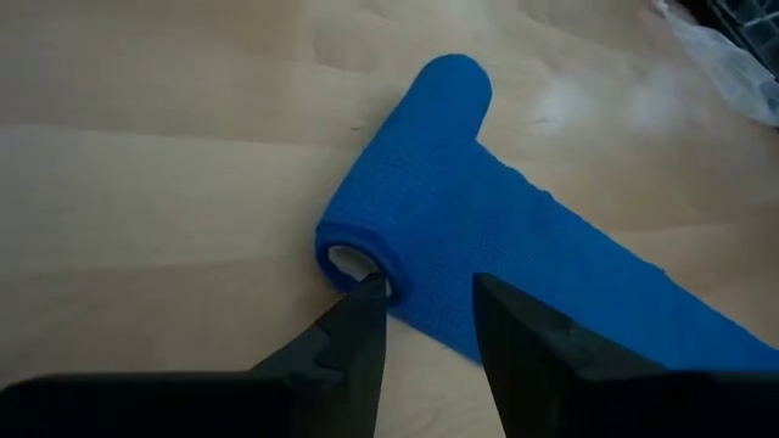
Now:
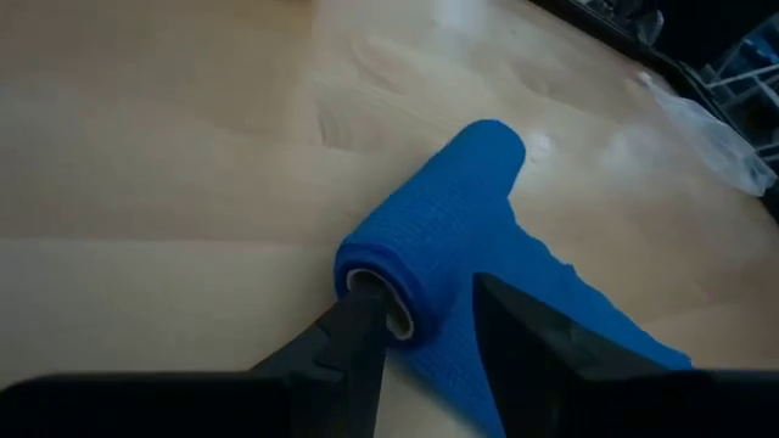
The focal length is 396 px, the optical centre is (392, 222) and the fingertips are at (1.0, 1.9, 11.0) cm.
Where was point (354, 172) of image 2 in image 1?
[348, 92]
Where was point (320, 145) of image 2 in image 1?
[315, 61]
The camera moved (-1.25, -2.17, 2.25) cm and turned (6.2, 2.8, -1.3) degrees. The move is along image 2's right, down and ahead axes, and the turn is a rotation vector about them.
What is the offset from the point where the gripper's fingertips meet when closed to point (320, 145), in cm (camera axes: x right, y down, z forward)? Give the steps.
Same point in image 1: (315, 61)
Lens distortion: small
Corrected for the turn = (315, 61) rotated by (-6.2, -2.8, 1.3) degrees = (301, 106)
Shift in y = 106 − 145 = -39 px
Pixels from centre = 106 − 222 = -116 px
Depth = (focal length × move down − pixels from centre × move ahead) ÷ shift = (396 × (-2.17) − (-116) × 2.25) ÷ (-39) = (-859.32 − (-261)) ÷ (-39) = -598.32 ÷ (-39) = 15.3 cm
Right of the camera = (x − centre x) × depth ÷ focal length = (320 − 392) × 15.3 ÷ 396 = -2.8 cm
Down from the camera = (y − centre y) × depth ÷ focal length = (145 − 222) × 15.3 ÷ 396 = -3.0 cm
Offset = (right, down, depth) − fingertips = (-2.8, -3.0, 15.3) − (1.0, 1.9, 11.0) = (-3.8, -4.9, 4.3) cm
Between the fingers? no
